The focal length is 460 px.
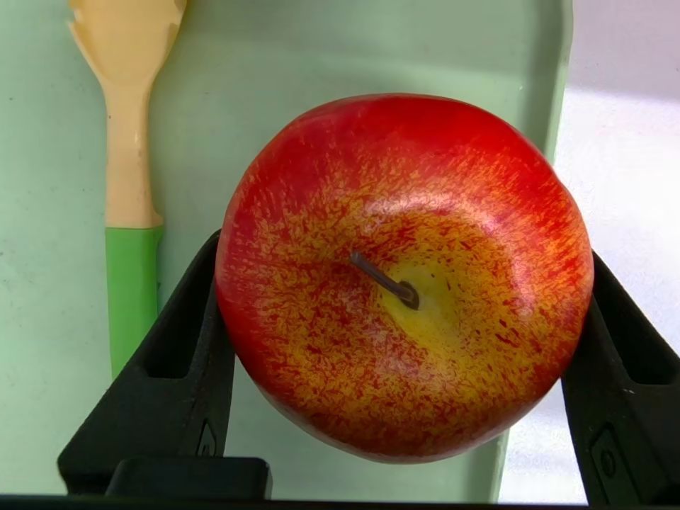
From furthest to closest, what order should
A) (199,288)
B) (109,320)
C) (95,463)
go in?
(109,320), (199,288), (95,463)

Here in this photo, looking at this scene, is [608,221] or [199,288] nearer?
[199,288]

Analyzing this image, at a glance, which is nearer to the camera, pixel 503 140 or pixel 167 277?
pixel 503 140

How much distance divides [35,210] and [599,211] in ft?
0.609

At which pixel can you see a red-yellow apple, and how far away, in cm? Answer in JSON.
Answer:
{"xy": [402, 276], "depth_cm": 8.2}

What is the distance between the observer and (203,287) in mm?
108

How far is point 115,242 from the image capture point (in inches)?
5.63

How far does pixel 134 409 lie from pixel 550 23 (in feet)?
0.492

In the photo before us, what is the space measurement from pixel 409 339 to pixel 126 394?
49 mm

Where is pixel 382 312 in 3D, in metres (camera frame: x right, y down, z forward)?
(0.008, 0.010, 0.083)

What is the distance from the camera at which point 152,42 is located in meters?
0.144

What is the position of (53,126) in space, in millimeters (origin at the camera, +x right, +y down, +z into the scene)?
(-93, -42, 151)

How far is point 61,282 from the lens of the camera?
6.07 inches

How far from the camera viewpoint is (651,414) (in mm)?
74

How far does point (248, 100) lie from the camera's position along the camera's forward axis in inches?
5.82

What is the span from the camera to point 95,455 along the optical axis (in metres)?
0.068

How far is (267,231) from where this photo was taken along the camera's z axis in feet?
0.274

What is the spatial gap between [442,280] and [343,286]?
0.058 feet
